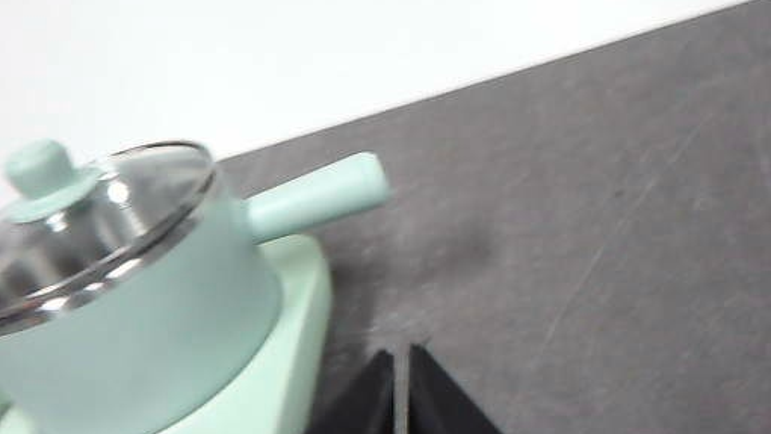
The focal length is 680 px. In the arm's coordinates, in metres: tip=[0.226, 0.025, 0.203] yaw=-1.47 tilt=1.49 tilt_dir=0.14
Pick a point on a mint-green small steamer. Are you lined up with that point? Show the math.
Mint-green small steamer: pixel (129, 331)
Going straight down, the gripper lands: below the picture
Offset right in the picture ≈ -0.157 m
Offset up in the picture ≈ 0.162 m
Picture right, in the arm's axes = (cos(yaw), sin(yaw)) = (cos(-1.47), sin(-1.47)) = (0.101, -0.995)
Picture up, in the arm's axes = (-sin(yaw), cos(yaw)) = (0.995, 0.101)
Move = offset right × picture right + offset up × picture up = -0.157 × (0.101, -0.995) + 0.162 × (0.995, 0.101) = (0.145, 0.173) m
New position = tip + move = (0.226, 0.025) + (0.145, 0.173) = (0.371, 0.198) m
Length of the move = √(0.145² + 0.173²) = 0.226 m
Lined up (within 0.02 m)? 0.226 ≥ 0.02, so no
